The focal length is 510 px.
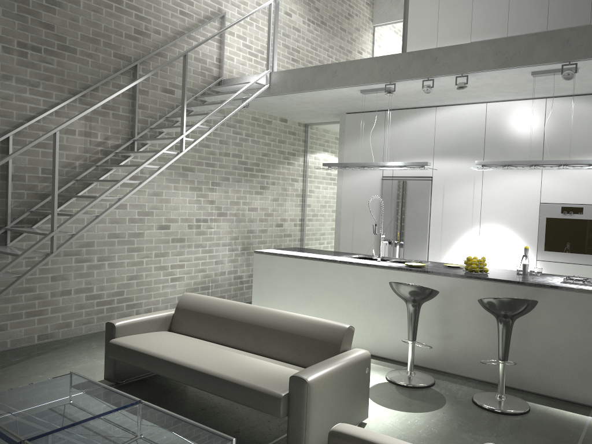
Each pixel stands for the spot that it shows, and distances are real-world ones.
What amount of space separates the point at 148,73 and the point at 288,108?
9.38ft

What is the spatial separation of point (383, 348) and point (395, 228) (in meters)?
2.32

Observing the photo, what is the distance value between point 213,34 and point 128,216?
7.77ft

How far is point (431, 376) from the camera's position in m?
4.77

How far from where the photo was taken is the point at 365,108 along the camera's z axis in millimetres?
7446

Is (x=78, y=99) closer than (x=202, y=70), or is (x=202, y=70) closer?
(x=78, y=99)

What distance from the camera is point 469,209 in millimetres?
6725

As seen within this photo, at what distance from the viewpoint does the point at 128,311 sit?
20.6ft

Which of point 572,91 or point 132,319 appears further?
point 572,91

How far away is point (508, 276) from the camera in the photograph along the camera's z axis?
4.93 metres

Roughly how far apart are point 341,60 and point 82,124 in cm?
571

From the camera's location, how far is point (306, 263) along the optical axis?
5.94 metres

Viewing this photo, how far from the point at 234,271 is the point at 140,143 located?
8.09ft

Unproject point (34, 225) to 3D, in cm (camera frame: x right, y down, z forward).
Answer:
(-266, 4, 522)

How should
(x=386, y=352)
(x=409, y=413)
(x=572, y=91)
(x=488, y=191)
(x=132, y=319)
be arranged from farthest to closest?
(x=488, y=191) > (x=572, y=91) > (x=386, y=352) > (x=132, y=319) > (x=409, y=413)

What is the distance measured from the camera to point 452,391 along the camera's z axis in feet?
14.8

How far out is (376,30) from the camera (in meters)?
10.8

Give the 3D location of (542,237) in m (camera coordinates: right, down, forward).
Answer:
(2.98, 0.19, 6.20)

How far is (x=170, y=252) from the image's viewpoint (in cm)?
675

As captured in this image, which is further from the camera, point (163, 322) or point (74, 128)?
point (74, 128)

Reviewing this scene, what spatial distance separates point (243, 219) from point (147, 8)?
320 centimetres

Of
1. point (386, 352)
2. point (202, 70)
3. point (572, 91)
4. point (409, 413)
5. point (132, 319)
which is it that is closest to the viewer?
point (409, 413)

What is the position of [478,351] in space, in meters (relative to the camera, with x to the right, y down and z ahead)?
(1.71, 1.21, 4.80)
